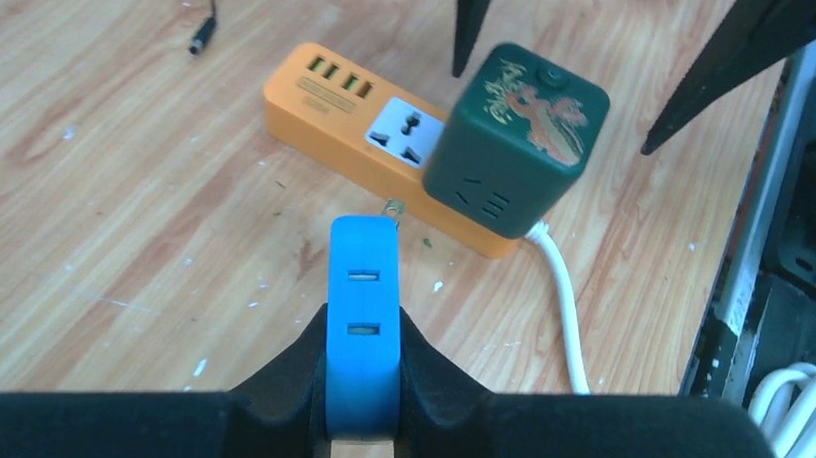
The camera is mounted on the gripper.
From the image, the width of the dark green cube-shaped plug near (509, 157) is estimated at 2in.
